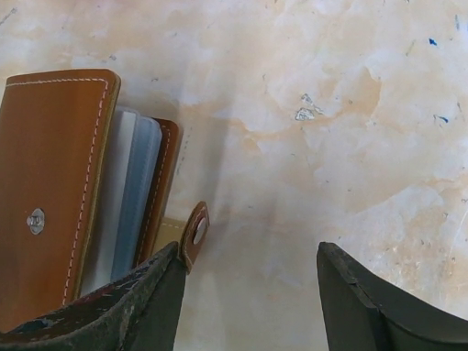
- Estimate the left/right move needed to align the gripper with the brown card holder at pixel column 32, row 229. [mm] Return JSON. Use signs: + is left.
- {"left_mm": 75}
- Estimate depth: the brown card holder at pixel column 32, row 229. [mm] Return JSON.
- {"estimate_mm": 134}
